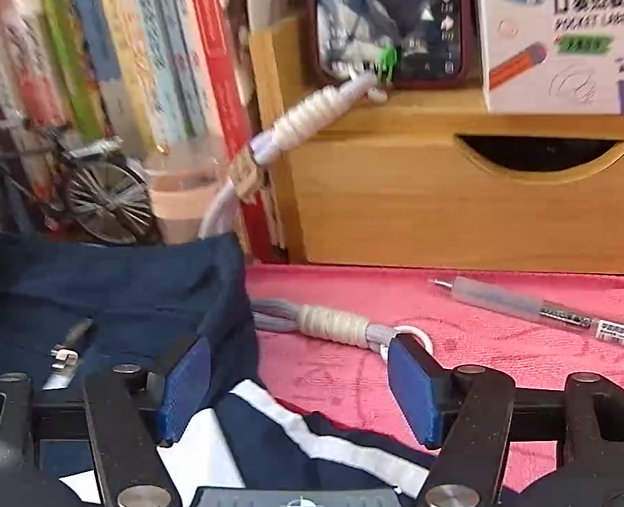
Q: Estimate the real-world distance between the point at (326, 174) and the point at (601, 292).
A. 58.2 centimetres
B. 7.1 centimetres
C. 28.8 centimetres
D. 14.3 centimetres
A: D
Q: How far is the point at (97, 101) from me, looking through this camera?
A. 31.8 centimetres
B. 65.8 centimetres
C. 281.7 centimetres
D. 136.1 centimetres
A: A
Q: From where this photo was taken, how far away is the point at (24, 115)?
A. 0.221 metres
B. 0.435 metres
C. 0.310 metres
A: C
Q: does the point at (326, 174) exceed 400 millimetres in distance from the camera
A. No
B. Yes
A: A
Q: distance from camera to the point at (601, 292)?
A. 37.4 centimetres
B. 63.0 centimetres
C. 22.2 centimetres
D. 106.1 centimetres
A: C
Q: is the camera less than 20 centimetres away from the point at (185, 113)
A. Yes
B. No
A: B
